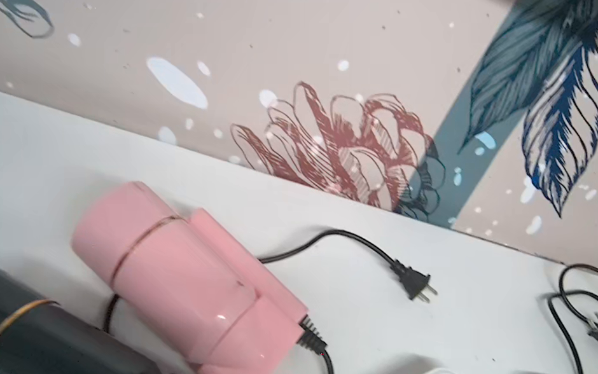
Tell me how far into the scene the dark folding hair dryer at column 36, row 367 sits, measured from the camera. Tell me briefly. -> Maybe 21.5 cm.
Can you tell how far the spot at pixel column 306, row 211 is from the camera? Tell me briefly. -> I'd say 46.1 cm.
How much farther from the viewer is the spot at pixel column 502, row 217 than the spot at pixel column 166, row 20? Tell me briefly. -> Close to 13.6 cm.
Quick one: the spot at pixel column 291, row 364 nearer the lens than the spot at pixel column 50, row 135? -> yes
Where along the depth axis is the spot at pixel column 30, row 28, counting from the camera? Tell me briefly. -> Maybe 42.9 cm.
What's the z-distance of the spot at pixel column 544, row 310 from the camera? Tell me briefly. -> Depth: 48.2 cm.
